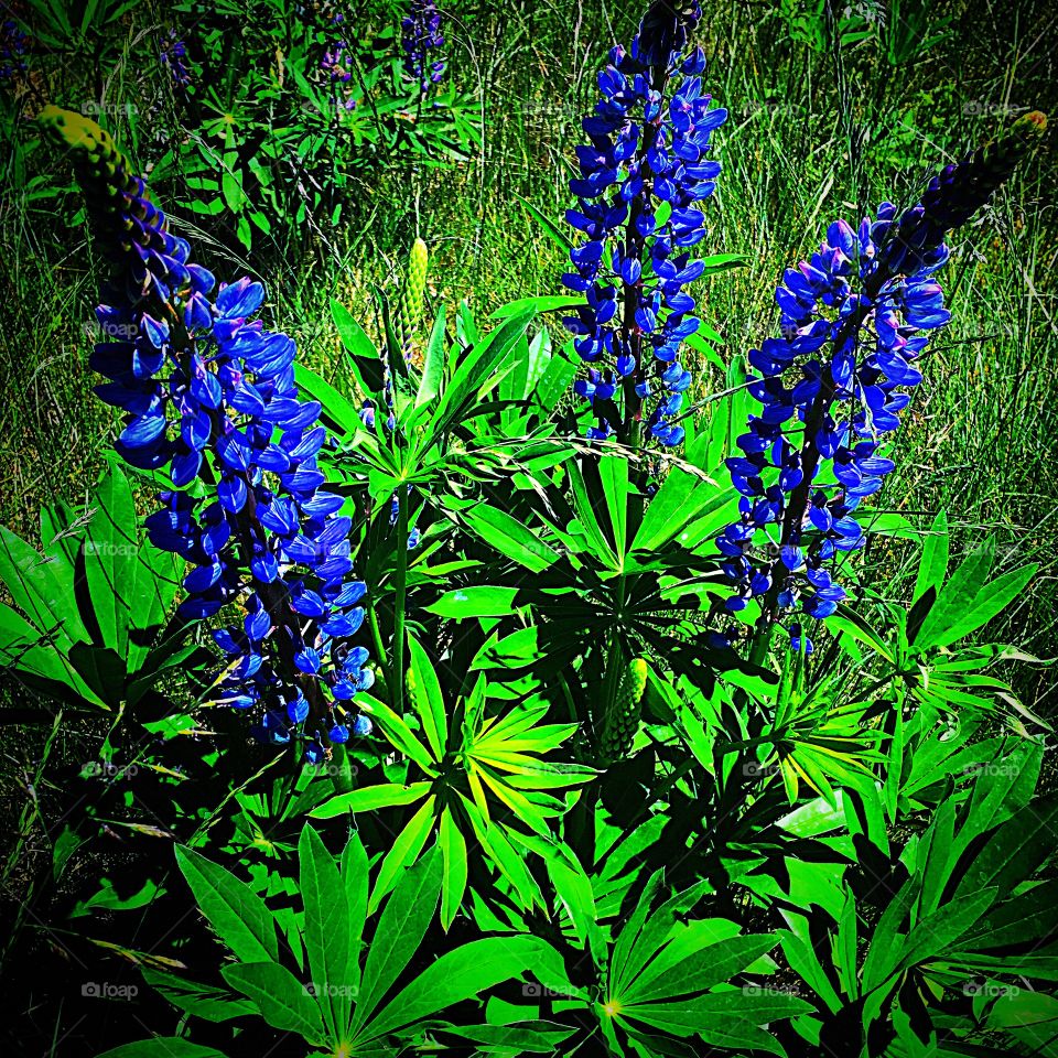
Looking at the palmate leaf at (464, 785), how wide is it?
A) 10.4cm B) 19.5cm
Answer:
A) 10.4cm
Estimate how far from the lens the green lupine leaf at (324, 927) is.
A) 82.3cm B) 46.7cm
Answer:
B) 46.7cm
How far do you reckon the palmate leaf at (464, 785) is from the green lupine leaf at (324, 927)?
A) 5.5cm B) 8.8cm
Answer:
B) 8.8cm
